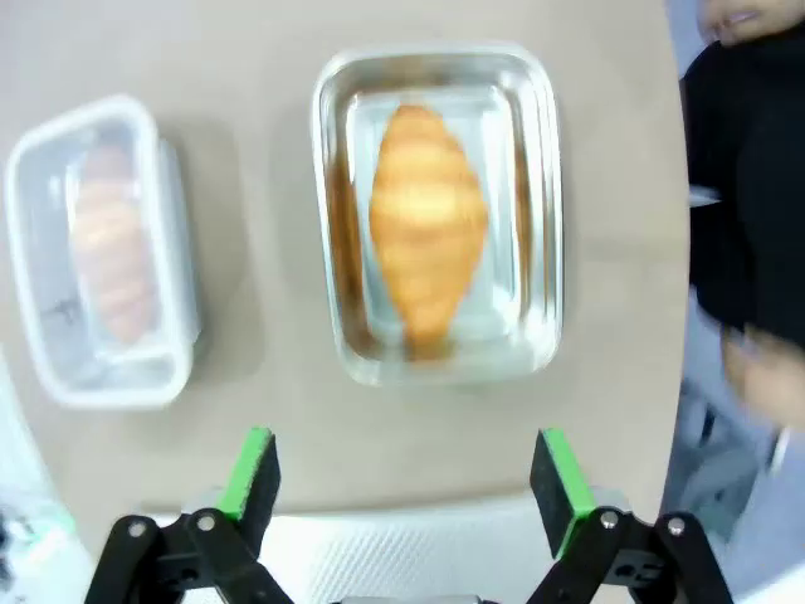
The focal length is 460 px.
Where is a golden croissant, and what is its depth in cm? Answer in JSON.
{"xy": [429, 219], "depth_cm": 23.6}
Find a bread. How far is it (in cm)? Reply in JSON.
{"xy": [107, 235], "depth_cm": 24.2}
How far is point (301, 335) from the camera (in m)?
0.306
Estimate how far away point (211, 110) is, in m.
0.267
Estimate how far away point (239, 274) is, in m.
0.295
